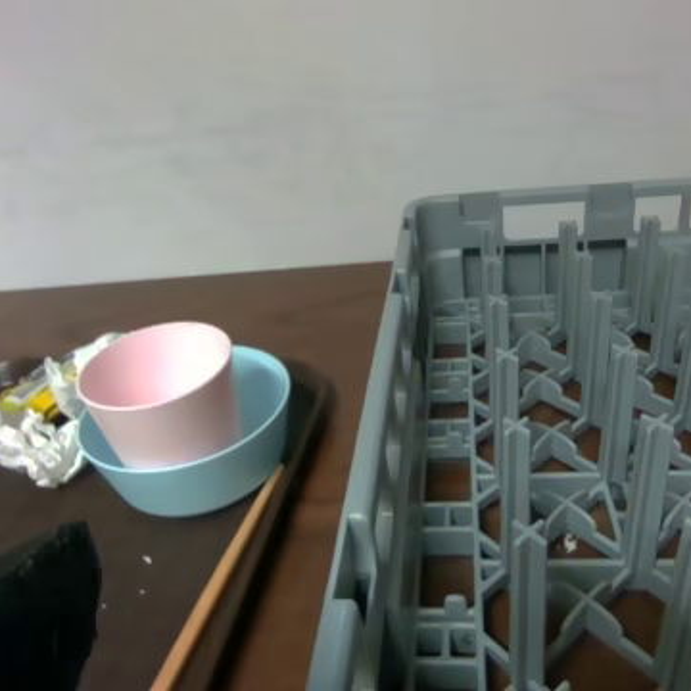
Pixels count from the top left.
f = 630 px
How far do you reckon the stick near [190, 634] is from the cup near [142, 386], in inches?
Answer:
5.2 in
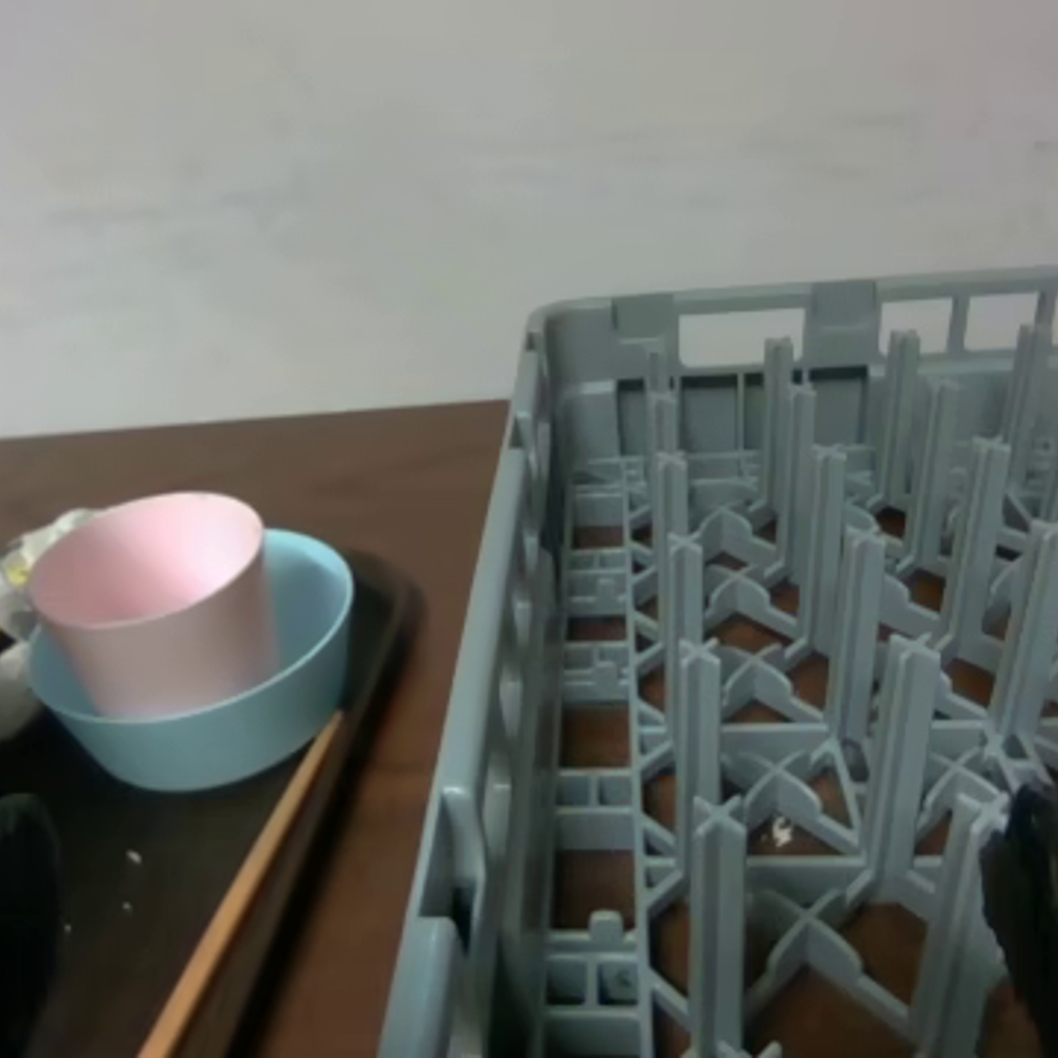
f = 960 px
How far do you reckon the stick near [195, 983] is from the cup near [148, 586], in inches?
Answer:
5.4 in
